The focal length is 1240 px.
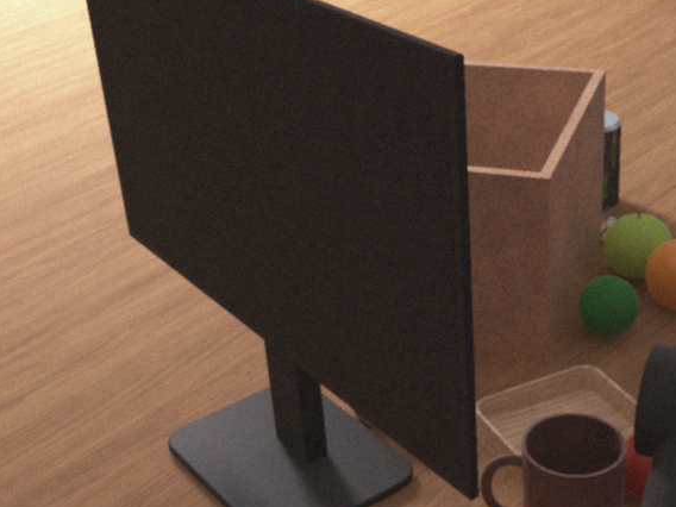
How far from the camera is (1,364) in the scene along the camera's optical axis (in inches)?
56.36

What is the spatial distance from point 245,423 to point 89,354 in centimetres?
25.3

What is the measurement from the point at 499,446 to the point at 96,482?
1.301ft

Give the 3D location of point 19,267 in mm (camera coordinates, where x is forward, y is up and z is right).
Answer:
(1631, -18, -415)

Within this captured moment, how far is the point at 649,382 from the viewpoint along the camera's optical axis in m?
0.84

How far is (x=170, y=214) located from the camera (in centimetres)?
125.6

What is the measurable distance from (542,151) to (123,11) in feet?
1.97

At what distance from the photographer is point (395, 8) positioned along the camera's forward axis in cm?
242.0

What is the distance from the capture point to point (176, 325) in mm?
1474

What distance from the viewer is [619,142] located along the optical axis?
159.4cm

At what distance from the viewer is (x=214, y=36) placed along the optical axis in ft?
3.41

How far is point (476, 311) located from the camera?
4.436 ft

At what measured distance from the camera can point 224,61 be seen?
103.9 centimetres

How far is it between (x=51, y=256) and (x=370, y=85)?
0.89 metres

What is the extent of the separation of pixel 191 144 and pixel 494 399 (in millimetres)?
396

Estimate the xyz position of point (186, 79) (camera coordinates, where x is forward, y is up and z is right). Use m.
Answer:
(1.114, 0.156, -0.135)

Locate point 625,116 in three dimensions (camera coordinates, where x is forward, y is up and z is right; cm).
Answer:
(189.3, 21.0, 43.9)
